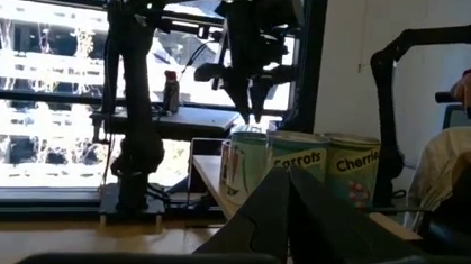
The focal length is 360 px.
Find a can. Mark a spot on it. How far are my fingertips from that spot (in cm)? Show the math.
Where the fingertips would meet: at (283, 180), depth ≈ 11.0 cm
Can: at (297, 148), depth ≈ 35.8 cm
Forward = object depth - fingertip depth = 35.8 - 11.0 = 24.8 cm
Right of the fingertips ≈ 3.7 cm
Down from the fingertips ≈ 1.2 cm
Straight-line distance = √(forward² + right² + down²) = √(24.8² + 3.7² + 1.2²) = 25.1 cm
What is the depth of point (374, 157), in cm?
40.3
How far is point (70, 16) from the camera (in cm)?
268.0
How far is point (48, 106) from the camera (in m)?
2.686
